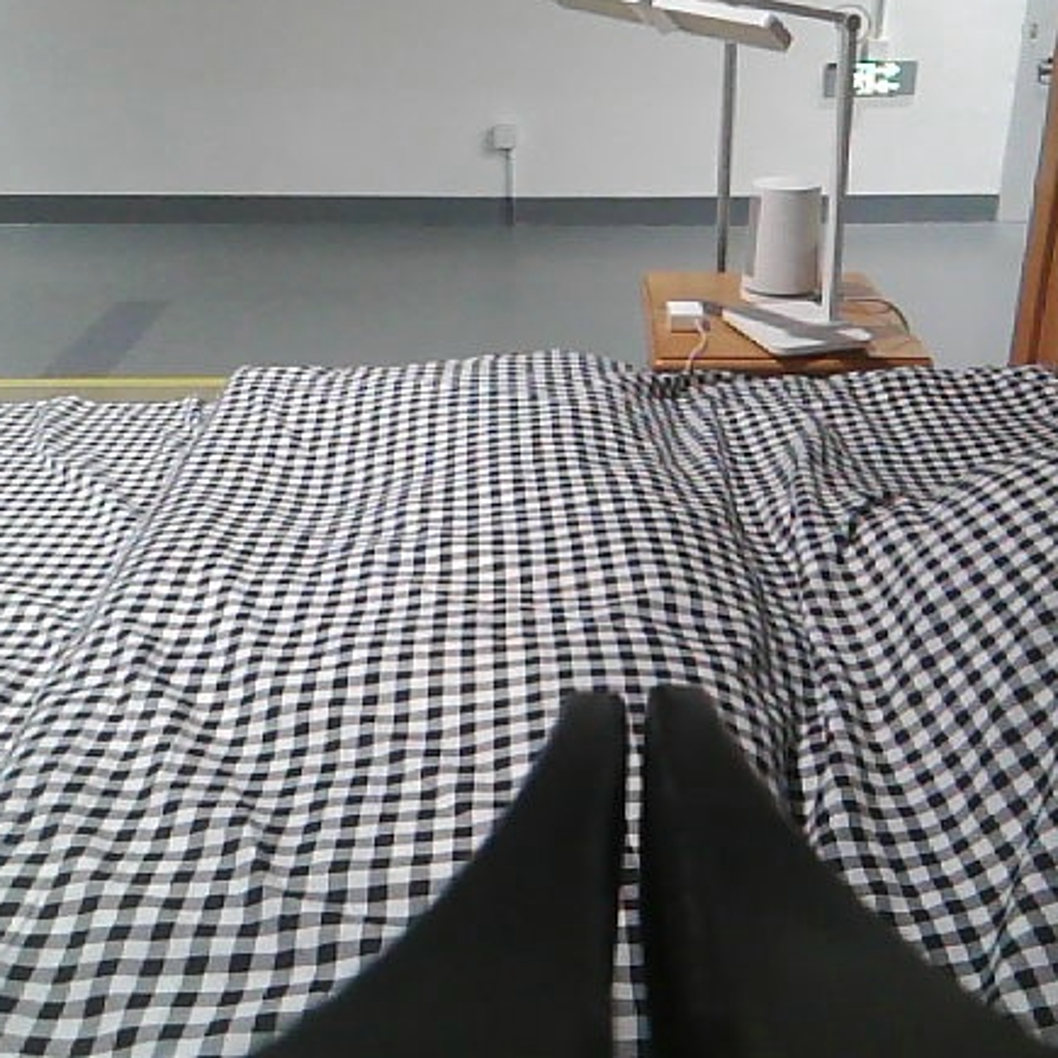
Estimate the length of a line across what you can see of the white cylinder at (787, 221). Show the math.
Real size: about 17.4 cm
Edges: (783, 294), (790, 180)
Size in pixels = sqrt((790 - 783)^2 + (294 - 180)^2) = 114 px
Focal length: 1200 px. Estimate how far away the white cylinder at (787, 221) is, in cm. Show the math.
Depth = focal length * real size / size in pixels = 1200 * 17.4 / 114 = 183.2 cm
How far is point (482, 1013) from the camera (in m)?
0.068
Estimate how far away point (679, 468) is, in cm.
117.5
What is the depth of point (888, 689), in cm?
85.7
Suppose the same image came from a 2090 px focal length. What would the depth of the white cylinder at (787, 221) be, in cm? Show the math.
Depth = focal length * real size / size in pixels = 2090 * 17.4 / 114 = 319.0 cm
